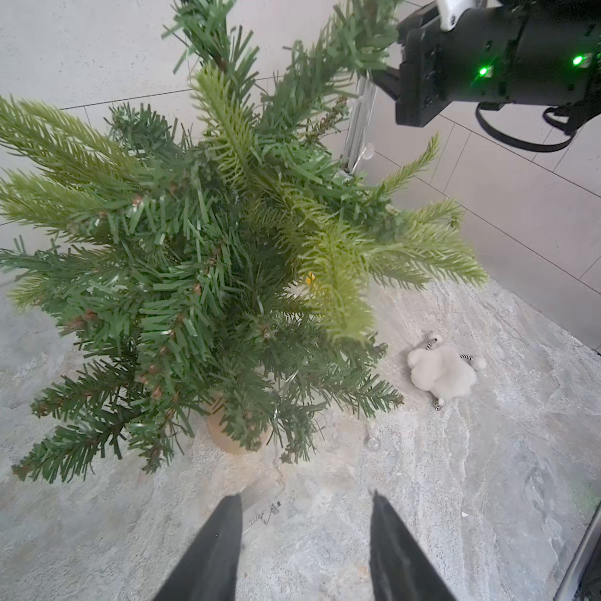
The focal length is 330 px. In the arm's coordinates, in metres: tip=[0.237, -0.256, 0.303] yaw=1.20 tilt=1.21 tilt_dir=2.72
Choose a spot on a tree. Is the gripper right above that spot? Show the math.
Tree: pixel (211, 268)
Spot straight below the gripper: (267, 598)
Offset right in the picture ≈ -0.047 m
Offset up in the picture ≈ 0.103 m
Picture right, in the arm's axes = (cos(yaw), sin(yaw)) = (cos(1.20), sin(1.20)) = (0.362, 0.932)
Picture up, in the arm's axes = (-sin(yaw), cos(yaw)) = (-0.932, 0.362)
Move = offset right × picture right + offset up × picture up = -0.047 × (0.362, 0.932) + 0.103 × (-0.932, 0.362) = (-0.113, -0.007) m
Goal = tip + move = (0.237, -0.256) + (-0.113, -0.007) = (0.124, -0.263) m
Length of the move = √((-0.113)² + (-0.007)²) = 0.113 m
Lined up (within 0.02 m)? 0.113 ≥ 0.02, so no
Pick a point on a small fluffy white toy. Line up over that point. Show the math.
Small fluffy white toy: pixel (441, 370)
Spot straight below the gripper: (267, 598)
Offset right in the picture ≈ 0.224 m
Offset up in the picture ≈ 0.234 m
Picture right, in the arm's axes = (cos(yaw), sin(yaw)) = (cos(1.20), sin(1.20)) = (0.362, 0.932)
Picture up, in the arm's axes = (-sin(yaw), cos(yaw)) = (-0.932, 0.362)
Move = offset right × picture right + offset up × picture up = 0.224 × (0.362, 0.932) + 0.234 × (-0.932, 0.362) = (-0.137, 0.293) m
Goal = tip + move = (0.237, -0.256) + (-0.137, 0.293) = (0.100, 0.037) m
Length of the move = √((-0.137)² + 0.293²) = 0.323 m
Lined up before the move (within 0.02 m)? 0.323 ≥ 0.02, so no
